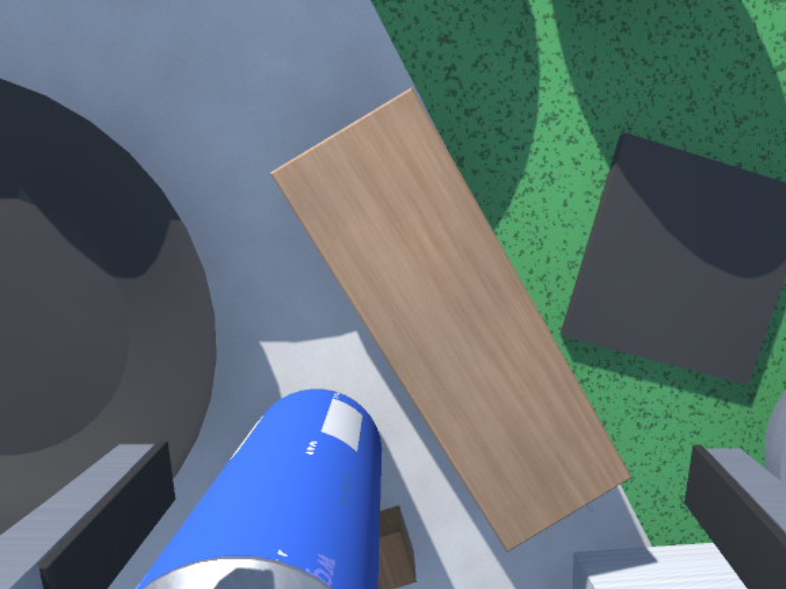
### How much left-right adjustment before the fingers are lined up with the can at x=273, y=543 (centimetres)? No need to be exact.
3 centimetres to the left, roughly.

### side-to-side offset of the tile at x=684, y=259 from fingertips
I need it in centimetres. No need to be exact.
10 centimetres to the right.

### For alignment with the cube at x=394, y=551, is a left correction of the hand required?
yes

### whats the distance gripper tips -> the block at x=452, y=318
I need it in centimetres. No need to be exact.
It measures 11 centimetres.

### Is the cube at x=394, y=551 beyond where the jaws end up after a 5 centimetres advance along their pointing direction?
yes

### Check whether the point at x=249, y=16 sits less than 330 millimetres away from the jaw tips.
yes

